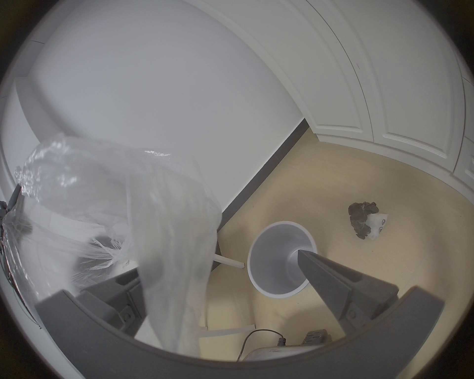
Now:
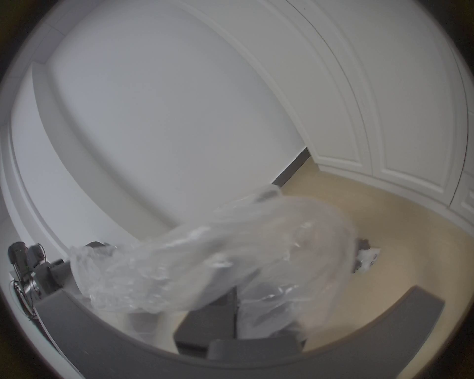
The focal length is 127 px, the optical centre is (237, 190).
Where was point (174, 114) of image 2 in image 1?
[164, 95]
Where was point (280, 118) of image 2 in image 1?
[274, 90]
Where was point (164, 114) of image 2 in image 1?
[153, 96]
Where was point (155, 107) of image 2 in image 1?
[143, 90]
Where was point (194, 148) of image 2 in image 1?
[188, 126]
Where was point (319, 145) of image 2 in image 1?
[317, 113]
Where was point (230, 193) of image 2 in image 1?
[229, 170]
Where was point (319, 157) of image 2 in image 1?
[318, 127]
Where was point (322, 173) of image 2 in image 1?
[321, 144]
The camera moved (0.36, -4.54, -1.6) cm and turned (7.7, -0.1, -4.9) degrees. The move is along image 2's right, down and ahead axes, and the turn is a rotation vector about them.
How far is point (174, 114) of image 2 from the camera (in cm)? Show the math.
Match in image 1: (164, 95)
Lens distortion: too large to triangulate
Estimated depth ≈ 65.1 cm
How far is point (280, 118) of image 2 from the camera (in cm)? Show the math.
Match in image 1: (274, 90)
Lens distortion: too large to triangulate
Estimated depth ≈ 83.0 cm
